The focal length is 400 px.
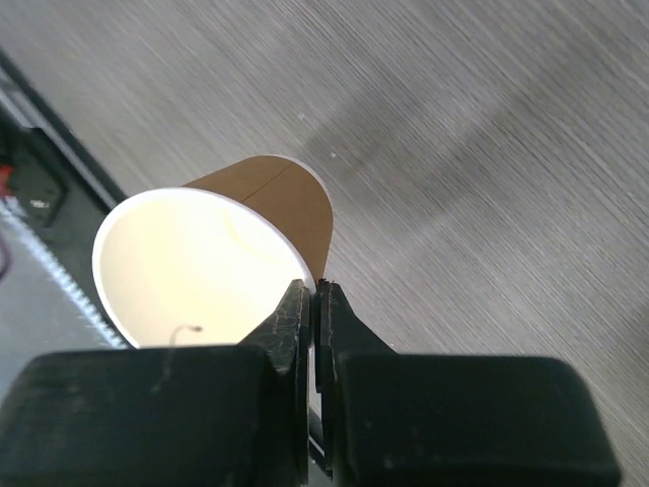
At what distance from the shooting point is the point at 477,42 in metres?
0.216

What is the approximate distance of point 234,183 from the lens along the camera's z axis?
0.139 meters

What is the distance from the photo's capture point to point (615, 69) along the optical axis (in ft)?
0.643

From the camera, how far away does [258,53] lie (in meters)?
0.268

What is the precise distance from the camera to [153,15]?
29.2cm

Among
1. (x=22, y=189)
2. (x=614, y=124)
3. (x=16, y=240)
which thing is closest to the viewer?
(x=614, y=124)

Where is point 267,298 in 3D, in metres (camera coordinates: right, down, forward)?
(-0.028, 0.026, 0.189)

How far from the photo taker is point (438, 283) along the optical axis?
0.267 m

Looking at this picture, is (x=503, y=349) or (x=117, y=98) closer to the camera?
(x=503, y=349)

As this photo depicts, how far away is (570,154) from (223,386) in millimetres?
238

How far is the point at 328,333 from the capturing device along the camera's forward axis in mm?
94

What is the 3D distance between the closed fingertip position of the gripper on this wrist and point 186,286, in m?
0.066

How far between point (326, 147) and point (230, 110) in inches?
3.14

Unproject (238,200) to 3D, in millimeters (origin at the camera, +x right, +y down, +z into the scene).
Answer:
(-27, -13, 125)

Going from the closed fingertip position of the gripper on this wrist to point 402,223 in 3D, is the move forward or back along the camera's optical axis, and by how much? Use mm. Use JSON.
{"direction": "forward", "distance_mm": 115}

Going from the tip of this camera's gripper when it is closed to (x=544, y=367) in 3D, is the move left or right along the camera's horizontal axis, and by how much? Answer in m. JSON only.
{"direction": "right", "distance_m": 0.022}

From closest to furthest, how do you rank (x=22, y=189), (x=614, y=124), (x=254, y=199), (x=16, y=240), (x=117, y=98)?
1. (x=254, y=199)
2. (x=614, y=124)
3. (x=117, y=98)
4. (x=22, y=189)
5. (x=16, y=240)

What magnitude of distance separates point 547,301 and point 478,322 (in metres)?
0.044

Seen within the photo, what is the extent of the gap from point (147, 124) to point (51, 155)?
0.135 m

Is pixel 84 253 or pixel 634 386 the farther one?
pixel 84 253

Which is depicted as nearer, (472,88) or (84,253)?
(472,88)

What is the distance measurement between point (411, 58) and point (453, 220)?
3.97 inches

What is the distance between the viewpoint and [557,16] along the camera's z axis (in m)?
0.199

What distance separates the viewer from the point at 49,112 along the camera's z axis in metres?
0.370

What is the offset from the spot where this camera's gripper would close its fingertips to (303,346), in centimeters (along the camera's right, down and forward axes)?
(-0.2, 0.5, -6.2)

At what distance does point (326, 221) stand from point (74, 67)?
30.6 centimetres

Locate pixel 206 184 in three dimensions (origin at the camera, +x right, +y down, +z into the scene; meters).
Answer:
(-0.041, -0.020, 0.134)
